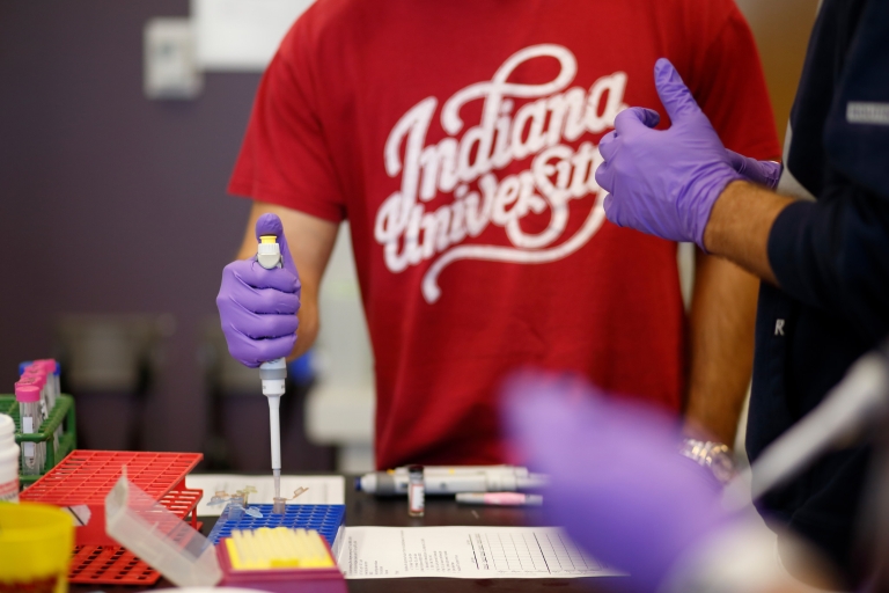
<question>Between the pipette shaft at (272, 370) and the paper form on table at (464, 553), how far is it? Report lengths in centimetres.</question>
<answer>Around 23.7 centimetres</answer>
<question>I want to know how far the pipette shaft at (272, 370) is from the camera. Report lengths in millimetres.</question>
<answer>Around 1145 millimetres</answer>
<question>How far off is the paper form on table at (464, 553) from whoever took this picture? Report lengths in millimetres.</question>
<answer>Around 1128 millimetres</answer>
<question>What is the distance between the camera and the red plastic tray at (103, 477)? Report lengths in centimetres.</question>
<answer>Around 108.9 centimetres</answer>
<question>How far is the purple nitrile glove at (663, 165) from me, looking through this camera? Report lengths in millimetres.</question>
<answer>Around 1123 millimetres</answer>
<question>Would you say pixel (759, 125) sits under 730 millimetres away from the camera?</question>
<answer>Nope</answer>
